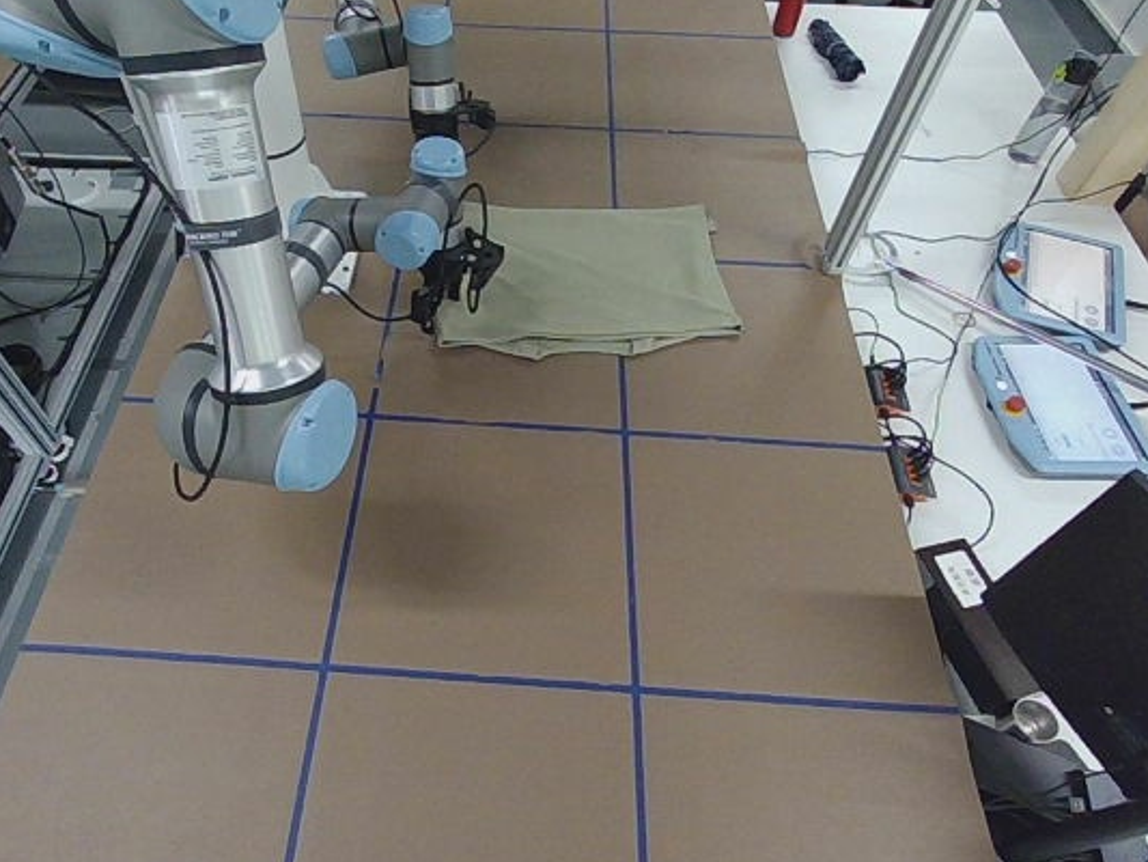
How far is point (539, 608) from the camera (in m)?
1.066
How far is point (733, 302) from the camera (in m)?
1.397
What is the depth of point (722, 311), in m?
1.366
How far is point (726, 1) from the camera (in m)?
2.024
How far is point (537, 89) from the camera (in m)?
1.783
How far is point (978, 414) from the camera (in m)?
1.388
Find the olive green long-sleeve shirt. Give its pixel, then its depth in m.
(569, 279), 1.425 m
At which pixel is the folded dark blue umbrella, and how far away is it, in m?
(826, 39), 2.038 m
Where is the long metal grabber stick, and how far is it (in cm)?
(1075, 352), 142.5 cm
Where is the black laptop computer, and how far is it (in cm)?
(1084, 617), 87.7 cm
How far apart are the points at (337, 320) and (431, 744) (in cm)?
72.9
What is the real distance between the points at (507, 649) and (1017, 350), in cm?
112.5
